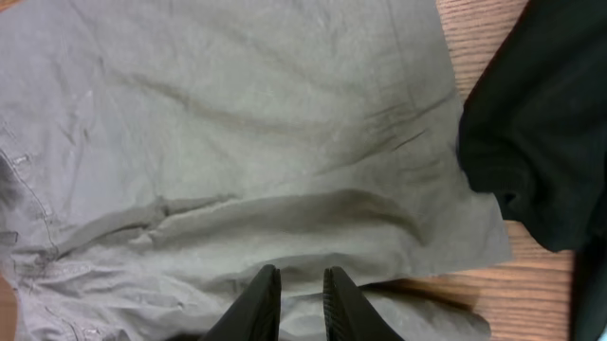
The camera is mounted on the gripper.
Prompt: Which way is the black garment at (532, 152) from the fingertips, left or right, and how far?
Response: Right: 145 mm.

Prompt: What's the approach-axis offset to the black garment at (532, 152) from the fingertips?
Response: Approx. 108 mm.

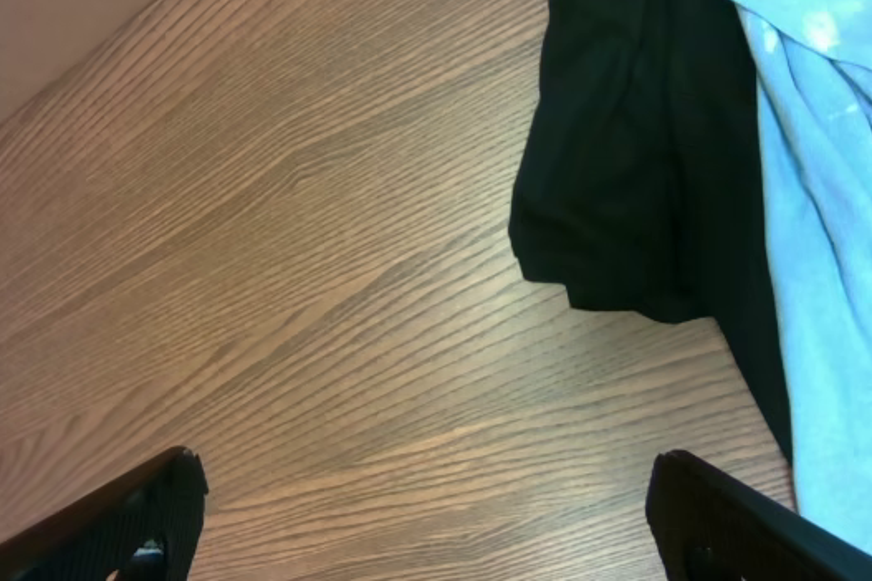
Prompt: Which way is the black garment at (637, 211) from the fingertips, left or right, and how far?
Response: Right: 116 mm.

Prompt: What's the approach-axis offset to the black garment at (637, 211) from the fingertips?
Response: Approx. 215 mm.

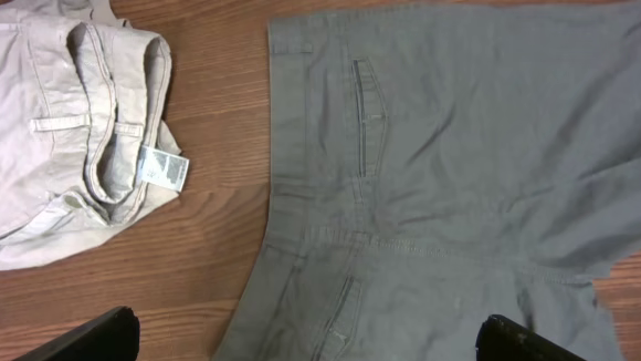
Prompt: Which way is the grey shorts at (468, 142) from the fingertips, left or right, and how far?
Response: Right: 178 mm.

Prompt: What's the approach-axis offset to the grey shorts at (468, 142) from the fingertips?
Response: Approx. 325 mm.

